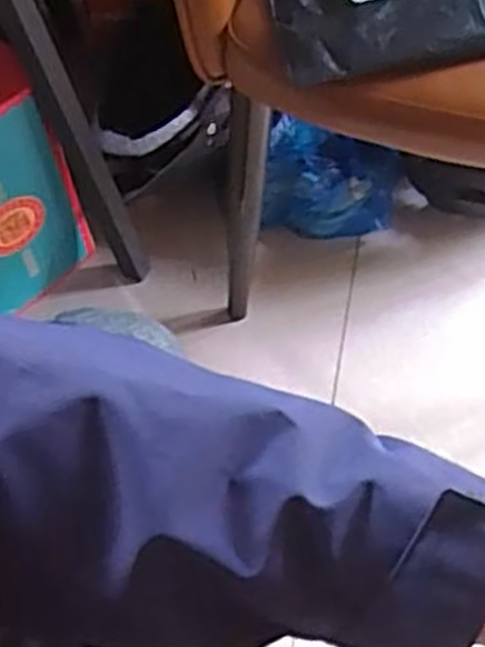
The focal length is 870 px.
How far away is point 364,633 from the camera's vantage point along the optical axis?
1.113ft

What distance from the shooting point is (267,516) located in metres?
0.324

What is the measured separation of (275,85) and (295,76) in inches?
0.96

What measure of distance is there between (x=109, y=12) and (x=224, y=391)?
2.986 feet

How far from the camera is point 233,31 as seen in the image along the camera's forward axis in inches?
25.45

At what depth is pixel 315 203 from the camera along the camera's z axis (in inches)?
40.29

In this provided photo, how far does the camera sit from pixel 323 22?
0.630 metres

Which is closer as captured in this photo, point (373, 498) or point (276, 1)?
point (373, 498)

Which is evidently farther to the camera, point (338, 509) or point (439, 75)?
point (439, 75)

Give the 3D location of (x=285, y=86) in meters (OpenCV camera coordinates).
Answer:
(0.031, -0.177, 0.636)

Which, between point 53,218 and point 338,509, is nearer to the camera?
point 338,509

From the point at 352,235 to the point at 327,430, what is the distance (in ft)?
2.423

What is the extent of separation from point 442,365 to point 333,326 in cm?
13.5

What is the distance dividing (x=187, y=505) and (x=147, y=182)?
0.711 metres

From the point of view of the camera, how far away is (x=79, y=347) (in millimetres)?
351

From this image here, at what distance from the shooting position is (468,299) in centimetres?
101.8

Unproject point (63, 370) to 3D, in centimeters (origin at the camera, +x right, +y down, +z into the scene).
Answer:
(-6.4, 1.6, 33.7)

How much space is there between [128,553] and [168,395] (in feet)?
0.182

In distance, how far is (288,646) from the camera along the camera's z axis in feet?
2.823

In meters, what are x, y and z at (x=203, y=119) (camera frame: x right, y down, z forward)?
(-0.043, -0.227, 0.962)

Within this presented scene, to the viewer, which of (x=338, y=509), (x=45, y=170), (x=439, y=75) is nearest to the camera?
(x=338, y=509)

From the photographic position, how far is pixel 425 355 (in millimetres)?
999

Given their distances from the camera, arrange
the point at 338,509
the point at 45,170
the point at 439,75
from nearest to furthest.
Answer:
the point at 338,509
the point at 439,75
the point at 45,170
